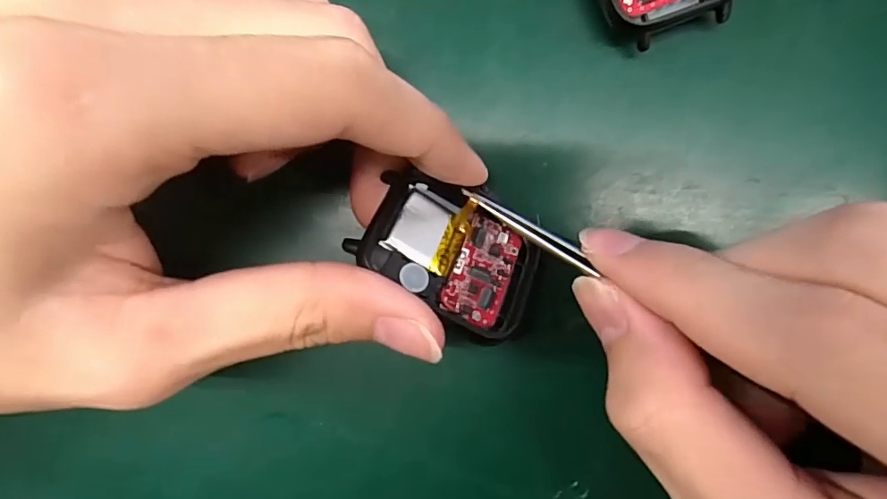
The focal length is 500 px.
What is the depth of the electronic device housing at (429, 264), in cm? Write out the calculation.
Opposite edges: (378, 208), (527, 305)
Actual size ≈ 4.6 cm
Apparent size = √((527 − 378)² + (305 − 208)²) = 178 px
Depth = focal length × actual size ÷ apparent size = 500 × 4.6 ÷ 178 = 12.9 cm
